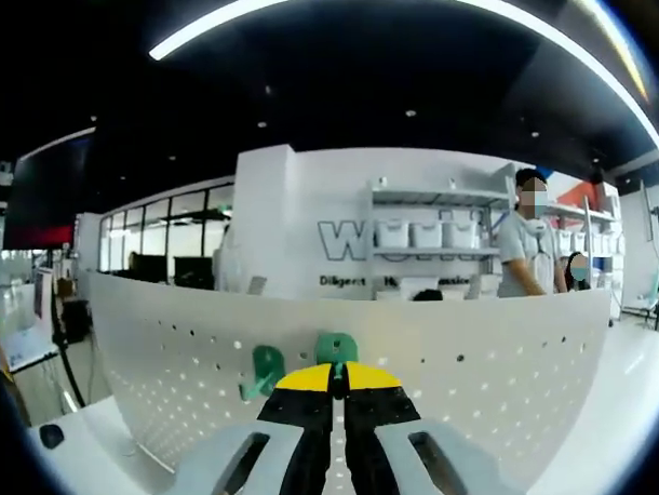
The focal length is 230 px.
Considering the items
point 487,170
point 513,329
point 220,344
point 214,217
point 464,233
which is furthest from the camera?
point 214,217

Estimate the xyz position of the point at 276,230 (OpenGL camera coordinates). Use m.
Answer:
(-0.605, 0.191, -2.547)

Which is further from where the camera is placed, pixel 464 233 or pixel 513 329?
pixel 464 233

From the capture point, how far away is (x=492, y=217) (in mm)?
2256

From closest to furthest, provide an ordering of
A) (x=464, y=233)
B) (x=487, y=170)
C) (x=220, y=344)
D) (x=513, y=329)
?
(x=513, y=329)
(x=220, y=344)
(x=464, y=233)
(x=487, y=170)

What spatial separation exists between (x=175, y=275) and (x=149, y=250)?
140.9 centimetres

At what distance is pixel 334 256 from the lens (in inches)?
104.72

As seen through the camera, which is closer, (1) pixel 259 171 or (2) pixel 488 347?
(2) pixel 488 347

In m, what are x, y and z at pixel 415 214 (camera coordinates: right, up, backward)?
(0.974, 0.382, -2.467)

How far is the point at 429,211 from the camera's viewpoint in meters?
2.440

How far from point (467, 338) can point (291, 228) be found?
268.7cm

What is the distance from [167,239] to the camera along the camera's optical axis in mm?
3691

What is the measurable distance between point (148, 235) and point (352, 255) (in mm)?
4355

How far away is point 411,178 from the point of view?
2.522 metres

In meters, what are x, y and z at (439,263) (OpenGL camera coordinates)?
(1.255, -0.172, -2.414)

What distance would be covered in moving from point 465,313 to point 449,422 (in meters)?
0.087

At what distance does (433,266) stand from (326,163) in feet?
5.866

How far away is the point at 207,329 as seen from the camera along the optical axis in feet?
0.512

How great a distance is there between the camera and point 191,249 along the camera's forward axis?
3564 mm

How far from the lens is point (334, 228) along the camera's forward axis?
2.680 meters

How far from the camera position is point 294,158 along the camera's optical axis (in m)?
2.769

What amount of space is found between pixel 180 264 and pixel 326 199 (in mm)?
2690

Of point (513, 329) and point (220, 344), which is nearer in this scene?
point (513, 329)
